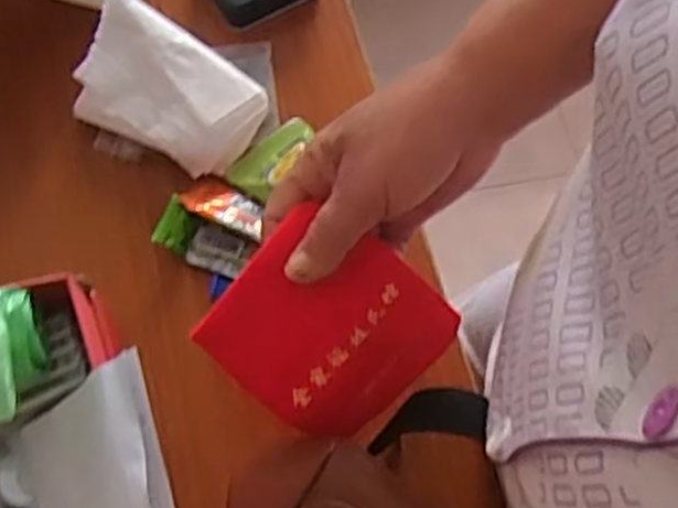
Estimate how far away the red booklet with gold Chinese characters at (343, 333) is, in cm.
42.6
